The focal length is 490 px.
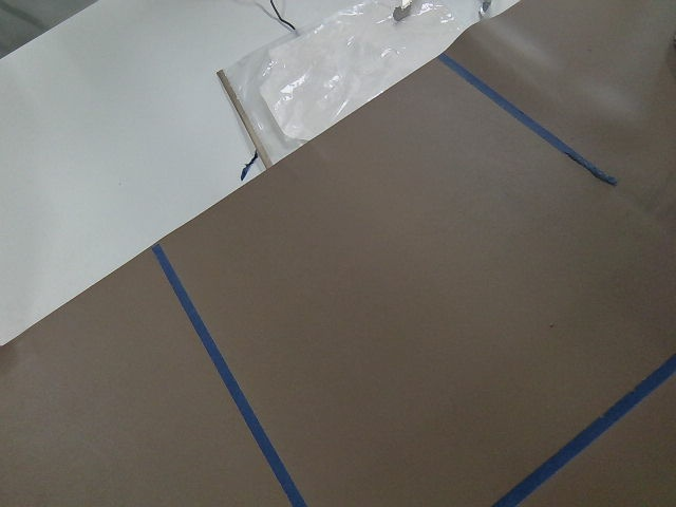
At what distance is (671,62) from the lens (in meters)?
0.528

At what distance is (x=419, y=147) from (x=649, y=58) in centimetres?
26.9

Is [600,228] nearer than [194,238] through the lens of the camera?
Yes

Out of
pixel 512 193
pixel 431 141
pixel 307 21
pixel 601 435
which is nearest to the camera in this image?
pixel 601 435

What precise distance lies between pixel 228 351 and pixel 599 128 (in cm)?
43.9

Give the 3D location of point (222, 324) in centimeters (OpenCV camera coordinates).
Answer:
(-11.6, 6.8, 49.0)

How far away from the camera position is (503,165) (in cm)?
51.0

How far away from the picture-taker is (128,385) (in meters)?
0.480

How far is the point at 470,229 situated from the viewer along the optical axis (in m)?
0.485

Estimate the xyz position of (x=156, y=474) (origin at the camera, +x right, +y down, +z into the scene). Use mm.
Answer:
(-161, 194, 436)

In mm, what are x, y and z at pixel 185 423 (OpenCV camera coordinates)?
(-141, 153, 452)

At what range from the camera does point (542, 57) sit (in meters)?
0.563

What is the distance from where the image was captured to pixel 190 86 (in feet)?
2.654

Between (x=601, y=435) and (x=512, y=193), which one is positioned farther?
(x=512, y=193)

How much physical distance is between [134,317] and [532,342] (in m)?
0.391

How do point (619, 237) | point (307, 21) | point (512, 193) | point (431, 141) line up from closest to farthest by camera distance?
point (619, 237)
point (512, 193)
point (431, 141)
point (307, 21)

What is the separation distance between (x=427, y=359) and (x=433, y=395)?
0.031 metres

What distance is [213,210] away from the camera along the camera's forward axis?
0.555 metres

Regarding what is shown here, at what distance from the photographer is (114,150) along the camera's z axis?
776 millimetres

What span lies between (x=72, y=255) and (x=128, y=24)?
1.586 ft

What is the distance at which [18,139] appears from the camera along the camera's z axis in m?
0.832

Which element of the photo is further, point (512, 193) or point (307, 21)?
point (307, 21)
